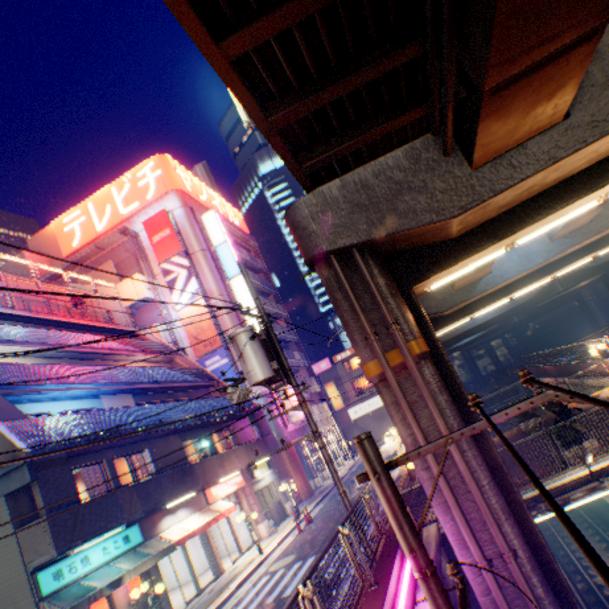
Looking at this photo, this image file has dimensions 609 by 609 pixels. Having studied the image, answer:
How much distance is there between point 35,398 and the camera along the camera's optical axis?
18.4m

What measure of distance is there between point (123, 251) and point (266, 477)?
24.9m

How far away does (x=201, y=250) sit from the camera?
38146 mm

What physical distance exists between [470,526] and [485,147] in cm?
794

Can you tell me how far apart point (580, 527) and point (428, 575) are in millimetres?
26275

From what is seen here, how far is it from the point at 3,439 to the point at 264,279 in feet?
122

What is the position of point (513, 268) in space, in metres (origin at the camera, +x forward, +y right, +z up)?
(21.44, 10.96, 1.84)

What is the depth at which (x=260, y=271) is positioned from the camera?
5215 centimetres

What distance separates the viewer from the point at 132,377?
23.4 metres

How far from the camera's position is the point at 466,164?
9163 mm

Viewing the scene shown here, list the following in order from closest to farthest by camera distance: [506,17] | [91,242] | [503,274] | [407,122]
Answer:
[506,17] → [407,122] → [503,274] → [91,242]

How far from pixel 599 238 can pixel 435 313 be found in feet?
31.4

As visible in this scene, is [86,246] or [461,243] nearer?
[461,243]

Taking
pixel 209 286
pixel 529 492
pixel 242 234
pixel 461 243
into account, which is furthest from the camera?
pixel 242 234

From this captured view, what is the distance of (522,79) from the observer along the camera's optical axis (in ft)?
22.6

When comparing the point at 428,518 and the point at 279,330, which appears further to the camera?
the point at 279,330

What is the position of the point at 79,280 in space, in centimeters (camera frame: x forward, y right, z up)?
(3963, -1977, 197)

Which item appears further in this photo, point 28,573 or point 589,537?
point 589,537

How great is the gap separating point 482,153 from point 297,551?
58.1ft

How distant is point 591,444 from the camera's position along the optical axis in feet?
37.4

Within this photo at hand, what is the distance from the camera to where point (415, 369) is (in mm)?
9069

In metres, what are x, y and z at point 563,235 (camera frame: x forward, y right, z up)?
(21.40, 13.62, 3.58)

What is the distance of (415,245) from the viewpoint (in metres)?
10.4
